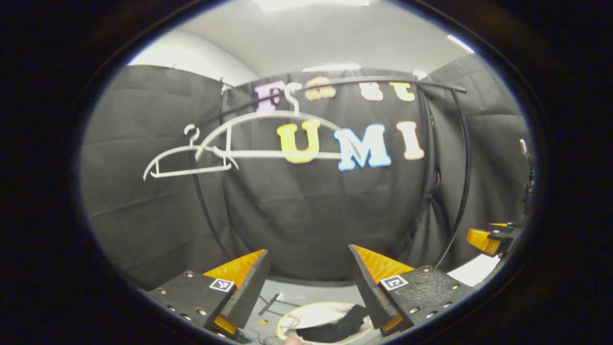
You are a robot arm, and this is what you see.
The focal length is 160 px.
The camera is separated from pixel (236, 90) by 113.6cm.
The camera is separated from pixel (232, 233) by 107.8cm.
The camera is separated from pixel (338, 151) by 101.7cm.
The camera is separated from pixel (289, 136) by 107.1cm.
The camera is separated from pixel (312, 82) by 103.3cm.
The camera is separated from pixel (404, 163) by 93.6cm.
